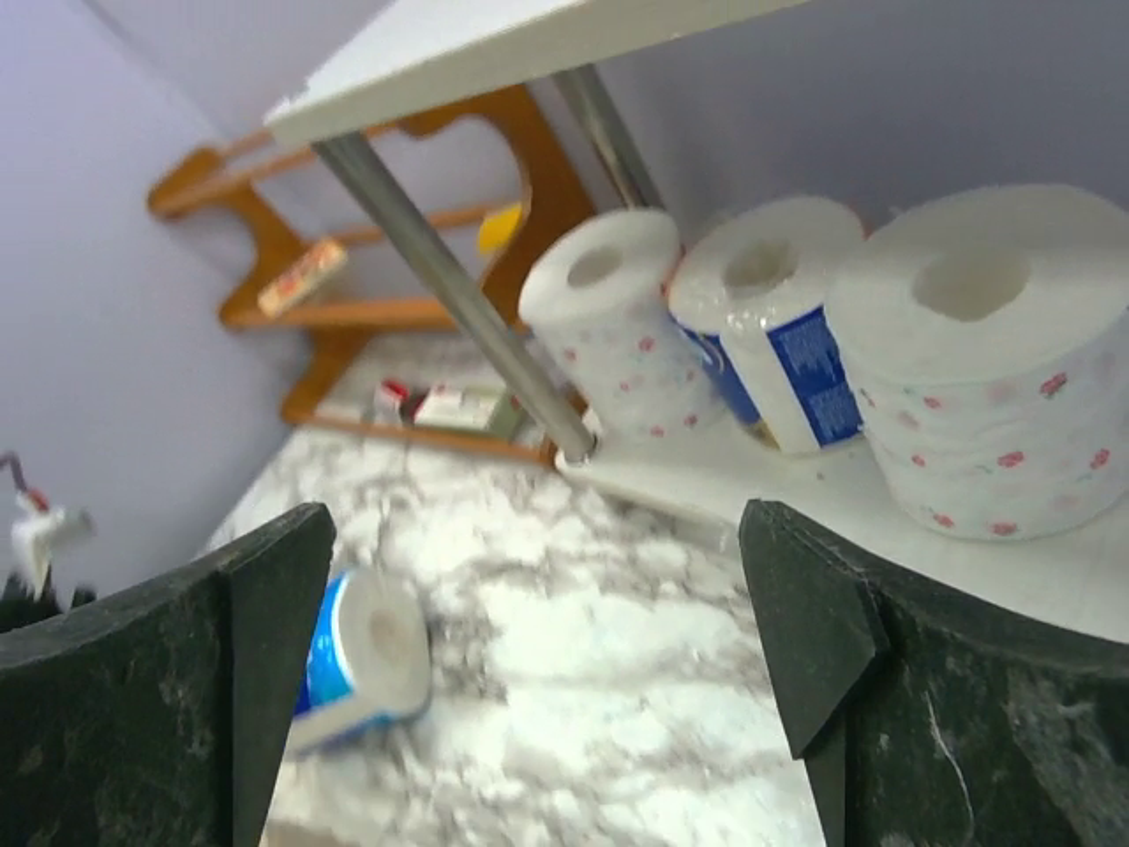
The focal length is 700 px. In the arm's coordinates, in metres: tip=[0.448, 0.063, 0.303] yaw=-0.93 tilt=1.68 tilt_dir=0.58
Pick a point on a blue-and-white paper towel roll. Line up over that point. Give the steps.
Blue-and-white paper towel roll: pixel (750, 286)
Spot straight below the gripper: below the picture
Gap right in the picture ~ 0.056 m
Gap up in the picture ~ 0.213 m
Picture right, in the arm's axes = (cos(yaw), sin(yaw)) = (cos(-0.93), sin(-0.93)) = (0.598, -0.802)
Picture up, in the arm's axes = (-sin(yaw), cos(yaw)) = (0.802, 0.598)
Move = gap right * picture right + gap up * picture up = 0.056 * (0.598, -0.802) + 0.213 * (0.802, 0.598) = (0.204, 0.082) m
New position = tip + move = (0.448, 0.063) + (0.204, 0.082) = (0.652, 0.145) m
Length of the move = sqrt(0.204**2 + 0.082**2) = 0.220 m
Lined up to begin with (within 0.02 m)? 0.220 >= 0.02, so no
